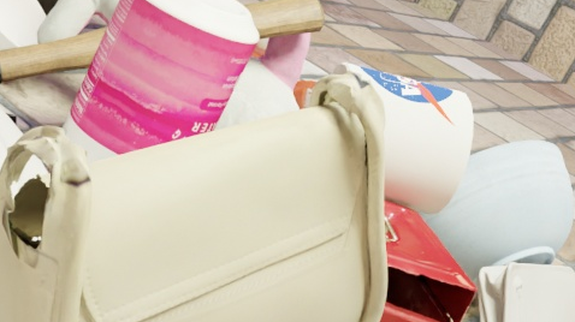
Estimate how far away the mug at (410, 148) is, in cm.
80.6
